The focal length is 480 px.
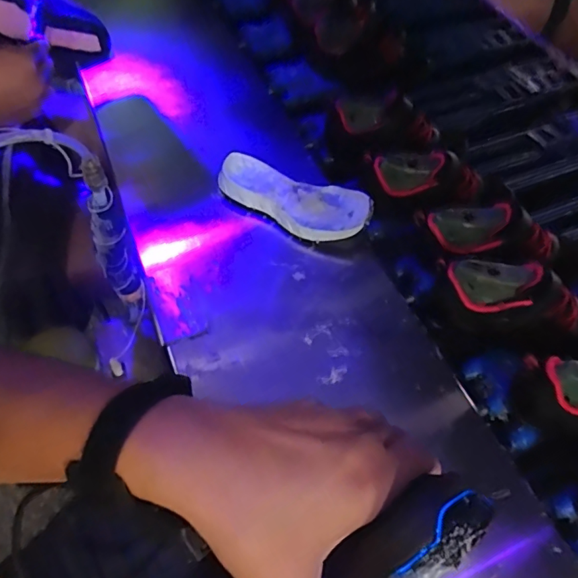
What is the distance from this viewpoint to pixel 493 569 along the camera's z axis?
35.5 centimetres

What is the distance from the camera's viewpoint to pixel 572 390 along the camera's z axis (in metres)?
0.41

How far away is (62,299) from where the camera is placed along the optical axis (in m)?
0.63

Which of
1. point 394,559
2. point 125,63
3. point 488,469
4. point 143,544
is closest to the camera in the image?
point 394,559

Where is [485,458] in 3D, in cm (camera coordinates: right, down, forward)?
(16.6, 14.3, 40.3)

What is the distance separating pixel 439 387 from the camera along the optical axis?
0.44 m

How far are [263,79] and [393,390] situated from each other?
53.8 cm

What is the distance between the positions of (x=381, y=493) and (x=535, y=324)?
12.49 inches

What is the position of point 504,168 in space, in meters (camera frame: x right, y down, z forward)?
(0.288, -0.161, 0.638)

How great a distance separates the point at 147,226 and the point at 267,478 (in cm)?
42.8

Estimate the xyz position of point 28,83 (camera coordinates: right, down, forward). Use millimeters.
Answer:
(-292, -230, 535)

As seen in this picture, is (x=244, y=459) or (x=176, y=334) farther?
(x=176, y=334)

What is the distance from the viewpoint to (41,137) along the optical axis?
286 mm

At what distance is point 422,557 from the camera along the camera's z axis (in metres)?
0.20

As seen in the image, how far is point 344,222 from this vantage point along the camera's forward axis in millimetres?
525

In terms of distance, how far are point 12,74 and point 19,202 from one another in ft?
0.60

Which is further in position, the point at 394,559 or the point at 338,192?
the point at 338,192

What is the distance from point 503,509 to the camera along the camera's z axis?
0.38m

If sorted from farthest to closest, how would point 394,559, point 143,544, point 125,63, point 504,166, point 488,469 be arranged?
point 125,63
point 504,166
point 143,544
point 488,469
point 394,559

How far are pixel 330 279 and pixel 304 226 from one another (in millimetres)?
70

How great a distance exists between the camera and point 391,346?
1.520 feet

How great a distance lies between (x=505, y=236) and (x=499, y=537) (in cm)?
27.7

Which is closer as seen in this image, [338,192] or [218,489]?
[218,489]
